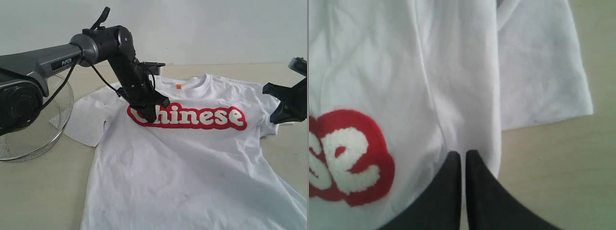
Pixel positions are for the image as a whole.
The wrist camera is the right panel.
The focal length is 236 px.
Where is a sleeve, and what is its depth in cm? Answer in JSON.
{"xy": [539, 72], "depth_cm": 12.9}
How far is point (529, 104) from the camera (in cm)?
13.1
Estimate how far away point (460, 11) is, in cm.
12.9
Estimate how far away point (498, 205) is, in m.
0.072
